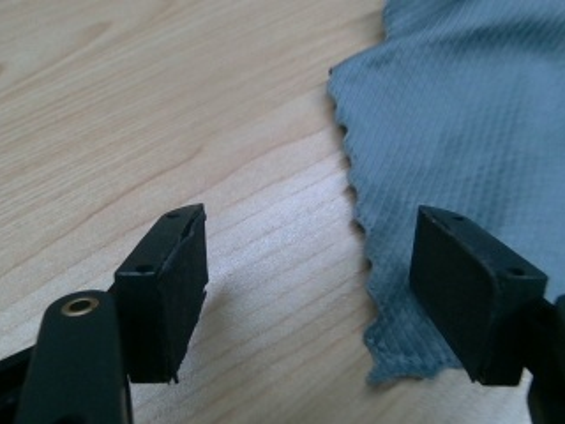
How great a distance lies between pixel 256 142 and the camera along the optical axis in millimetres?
143

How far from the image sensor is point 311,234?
0.405 feet

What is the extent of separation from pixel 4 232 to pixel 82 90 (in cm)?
6.7

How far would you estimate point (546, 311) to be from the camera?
0.065 m

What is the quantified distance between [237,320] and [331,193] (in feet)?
0.172

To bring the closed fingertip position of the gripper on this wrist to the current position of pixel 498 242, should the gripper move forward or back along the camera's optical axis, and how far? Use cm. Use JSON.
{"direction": "back", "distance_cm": 3.8}

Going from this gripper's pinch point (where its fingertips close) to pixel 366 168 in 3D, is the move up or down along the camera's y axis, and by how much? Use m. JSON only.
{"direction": "up", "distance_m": 0.022}

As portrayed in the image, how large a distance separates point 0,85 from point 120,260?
0.106m

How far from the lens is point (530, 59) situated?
148mm

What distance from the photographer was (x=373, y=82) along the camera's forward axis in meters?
0.150

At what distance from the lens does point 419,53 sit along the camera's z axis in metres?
0.151

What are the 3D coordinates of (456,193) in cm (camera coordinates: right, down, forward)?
(5.0, -0.5, 11.0)

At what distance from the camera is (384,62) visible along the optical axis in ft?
0.500

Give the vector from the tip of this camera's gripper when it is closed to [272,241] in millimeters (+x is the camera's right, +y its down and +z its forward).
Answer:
(-10, 2, 8)

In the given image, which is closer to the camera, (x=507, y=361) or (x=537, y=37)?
(x=507, y=361)

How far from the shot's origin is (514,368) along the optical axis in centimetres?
6.8

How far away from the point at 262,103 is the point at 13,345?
4.57 inches

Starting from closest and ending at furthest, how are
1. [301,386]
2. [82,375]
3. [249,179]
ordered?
[82,375], [301,386], [249,179]

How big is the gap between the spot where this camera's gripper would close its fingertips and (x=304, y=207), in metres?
0.017

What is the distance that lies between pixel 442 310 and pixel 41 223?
0.123 m

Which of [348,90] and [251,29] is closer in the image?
[348,90]

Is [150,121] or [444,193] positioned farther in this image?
[150,121]

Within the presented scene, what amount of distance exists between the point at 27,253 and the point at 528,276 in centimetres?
13.4

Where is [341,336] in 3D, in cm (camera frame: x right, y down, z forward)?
(1.6, 3.5, 10.7)

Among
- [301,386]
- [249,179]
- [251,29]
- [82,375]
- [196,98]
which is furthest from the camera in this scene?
[251,29]

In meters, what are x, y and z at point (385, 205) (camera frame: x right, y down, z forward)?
(0.029, -0.002, 0.109)

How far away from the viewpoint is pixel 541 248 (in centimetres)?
10.1
